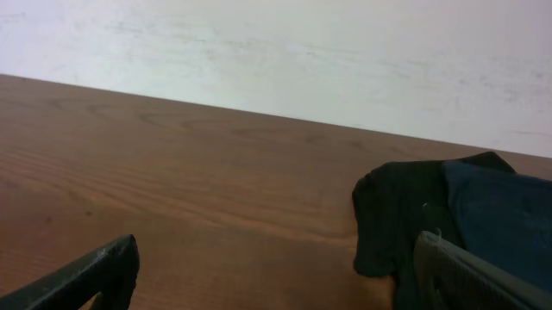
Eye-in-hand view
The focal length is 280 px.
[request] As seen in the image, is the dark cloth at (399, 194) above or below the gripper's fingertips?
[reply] above
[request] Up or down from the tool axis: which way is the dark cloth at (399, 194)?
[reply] down
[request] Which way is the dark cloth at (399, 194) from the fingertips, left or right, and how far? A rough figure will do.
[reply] right: 0.15 m
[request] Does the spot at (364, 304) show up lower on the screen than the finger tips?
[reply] yes
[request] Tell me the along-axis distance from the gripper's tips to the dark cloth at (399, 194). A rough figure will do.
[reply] 0.22 m
